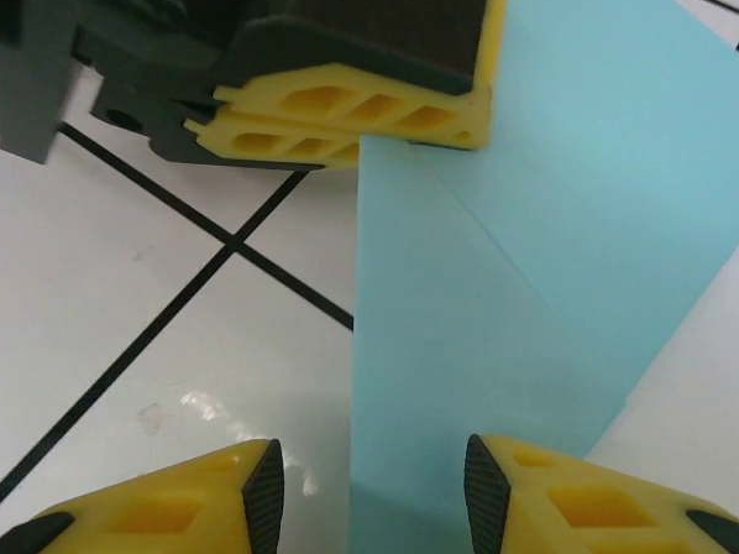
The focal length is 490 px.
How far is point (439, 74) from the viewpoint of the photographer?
69 millimetres

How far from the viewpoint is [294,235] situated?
0.145 metres

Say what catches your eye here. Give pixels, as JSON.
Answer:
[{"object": "paper", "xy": [525, 230]}]

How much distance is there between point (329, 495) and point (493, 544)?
4.8 cm

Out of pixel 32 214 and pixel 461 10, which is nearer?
pixel 461 10

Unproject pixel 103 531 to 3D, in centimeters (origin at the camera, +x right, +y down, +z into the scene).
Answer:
(-3.4, 3.2, 6.0)

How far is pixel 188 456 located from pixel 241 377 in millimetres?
23

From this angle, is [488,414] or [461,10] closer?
[461,10]

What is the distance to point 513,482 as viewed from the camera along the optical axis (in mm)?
70

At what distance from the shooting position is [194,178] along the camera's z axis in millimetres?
152

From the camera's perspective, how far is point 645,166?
150mm

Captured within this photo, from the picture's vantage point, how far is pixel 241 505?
2.80 inches

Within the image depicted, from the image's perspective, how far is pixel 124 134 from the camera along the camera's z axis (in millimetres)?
158

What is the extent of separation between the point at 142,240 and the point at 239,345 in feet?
0.146

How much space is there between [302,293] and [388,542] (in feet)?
0.218

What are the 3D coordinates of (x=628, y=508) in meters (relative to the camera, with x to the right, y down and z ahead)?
(0.035, 0.032, 0.066)

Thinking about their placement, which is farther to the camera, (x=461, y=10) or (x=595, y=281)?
(x=595, y=281)

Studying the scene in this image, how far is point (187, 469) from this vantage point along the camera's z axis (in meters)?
0.076
